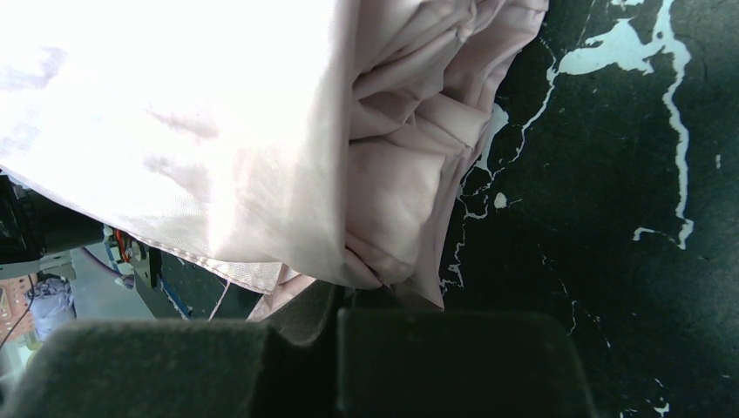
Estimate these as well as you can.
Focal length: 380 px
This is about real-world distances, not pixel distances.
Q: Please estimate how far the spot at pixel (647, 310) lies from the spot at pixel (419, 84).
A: 0.081 metres
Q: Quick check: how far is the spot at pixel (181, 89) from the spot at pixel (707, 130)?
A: 0.127 metres
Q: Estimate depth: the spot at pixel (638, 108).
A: 0.085 metres
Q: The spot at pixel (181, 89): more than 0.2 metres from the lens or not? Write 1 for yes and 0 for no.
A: 0
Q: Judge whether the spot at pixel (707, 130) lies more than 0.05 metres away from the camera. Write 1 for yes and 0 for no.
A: 1
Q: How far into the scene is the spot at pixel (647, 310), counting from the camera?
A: 0.093 metres
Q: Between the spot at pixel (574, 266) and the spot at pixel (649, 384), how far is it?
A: 0.034 metres
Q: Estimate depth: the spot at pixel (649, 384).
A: 0.096 metres
